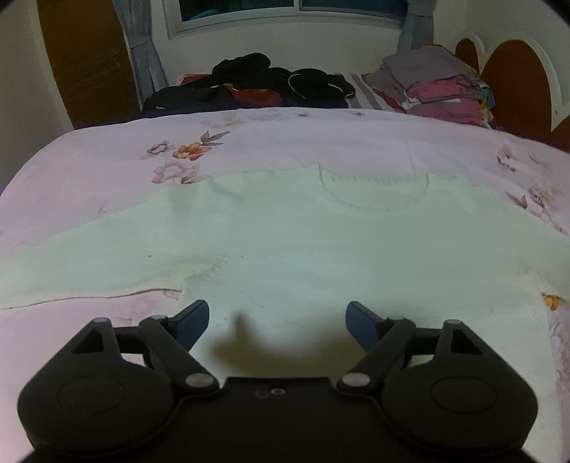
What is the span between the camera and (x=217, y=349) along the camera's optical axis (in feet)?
0.618

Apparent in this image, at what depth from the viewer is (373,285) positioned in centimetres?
21.7

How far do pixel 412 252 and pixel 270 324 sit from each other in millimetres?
150

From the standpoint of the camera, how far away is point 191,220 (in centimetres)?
27.7

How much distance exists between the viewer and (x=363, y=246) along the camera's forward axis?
0.245 m

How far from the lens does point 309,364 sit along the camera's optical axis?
0.179m

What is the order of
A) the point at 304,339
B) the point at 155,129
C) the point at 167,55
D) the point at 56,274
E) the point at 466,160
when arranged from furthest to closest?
1. the point at 167,55
2. the point at 155,129
3. the point at 466,160
4. the point at 56,274
5. the point at 304,339

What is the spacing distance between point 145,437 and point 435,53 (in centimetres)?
180.9

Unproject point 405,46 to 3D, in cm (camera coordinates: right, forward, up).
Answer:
(85.4, 129.0, 133.0)

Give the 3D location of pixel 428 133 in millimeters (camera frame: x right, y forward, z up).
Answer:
(262, 390, 192)

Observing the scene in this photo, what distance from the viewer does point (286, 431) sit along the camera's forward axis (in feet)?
0.147

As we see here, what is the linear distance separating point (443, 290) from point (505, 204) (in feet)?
0.690

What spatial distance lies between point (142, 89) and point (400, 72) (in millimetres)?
1684

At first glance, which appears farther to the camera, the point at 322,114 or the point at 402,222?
the point at 322,114

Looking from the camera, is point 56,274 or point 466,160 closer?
point 56,274

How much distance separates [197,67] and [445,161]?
183.7cm

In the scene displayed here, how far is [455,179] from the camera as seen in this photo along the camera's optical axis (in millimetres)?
306

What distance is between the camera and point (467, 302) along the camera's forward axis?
0.640ft

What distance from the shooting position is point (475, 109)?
0.945 m

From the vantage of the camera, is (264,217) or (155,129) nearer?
(264,217)

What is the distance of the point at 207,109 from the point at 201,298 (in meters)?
0.939

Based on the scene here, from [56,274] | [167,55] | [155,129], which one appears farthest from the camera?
[167,55]

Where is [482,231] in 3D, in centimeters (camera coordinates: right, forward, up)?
(23.7, 24.6, 1.2)
